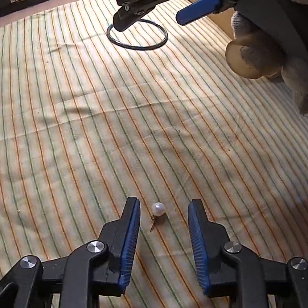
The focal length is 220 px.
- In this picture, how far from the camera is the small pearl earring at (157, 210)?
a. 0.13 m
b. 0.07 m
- a.
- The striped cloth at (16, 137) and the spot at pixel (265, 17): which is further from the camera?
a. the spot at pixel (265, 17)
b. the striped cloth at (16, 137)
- b.
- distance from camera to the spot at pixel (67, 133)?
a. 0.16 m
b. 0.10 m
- a.
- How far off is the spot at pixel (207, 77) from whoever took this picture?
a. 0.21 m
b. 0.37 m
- a.
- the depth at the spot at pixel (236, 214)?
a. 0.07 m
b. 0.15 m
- b.
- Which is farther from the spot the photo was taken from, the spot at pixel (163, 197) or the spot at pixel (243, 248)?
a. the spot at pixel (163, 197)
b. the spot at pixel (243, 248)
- a.
